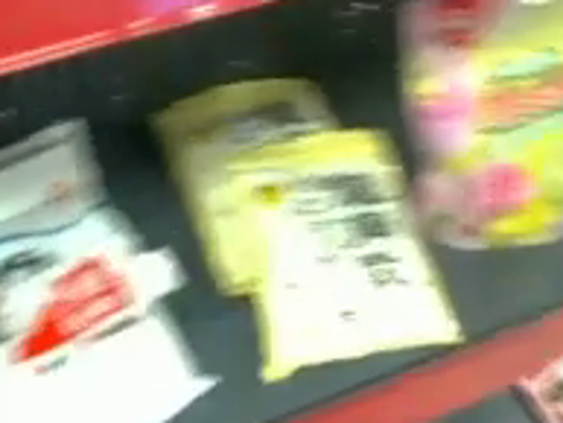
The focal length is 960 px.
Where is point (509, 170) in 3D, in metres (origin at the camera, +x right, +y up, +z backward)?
(0.159, 0.029, -0.677)

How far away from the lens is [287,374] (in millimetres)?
655

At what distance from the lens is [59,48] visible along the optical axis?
0.303m

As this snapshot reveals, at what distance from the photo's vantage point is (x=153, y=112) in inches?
31.16

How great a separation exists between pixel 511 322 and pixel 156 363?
0.252 m

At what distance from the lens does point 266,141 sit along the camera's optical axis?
0.758 meters

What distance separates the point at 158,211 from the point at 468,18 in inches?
10.84

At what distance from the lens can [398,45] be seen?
85.1 centimetres

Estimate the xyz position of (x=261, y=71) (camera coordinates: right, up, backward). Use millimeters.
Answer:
(-19, 119, -812)

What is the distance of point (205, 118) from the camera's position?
780 mm

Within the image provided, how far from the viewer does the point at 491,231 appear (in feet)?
2.333

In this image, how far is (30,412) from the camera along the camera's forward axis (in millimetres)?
610

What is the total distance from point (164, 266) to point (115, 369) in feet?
0.269

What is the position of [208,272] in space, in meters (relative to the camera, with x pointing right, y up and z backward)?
(-0.054, -0.044, -0.703)

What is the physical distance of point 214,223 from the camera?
71.9 cm
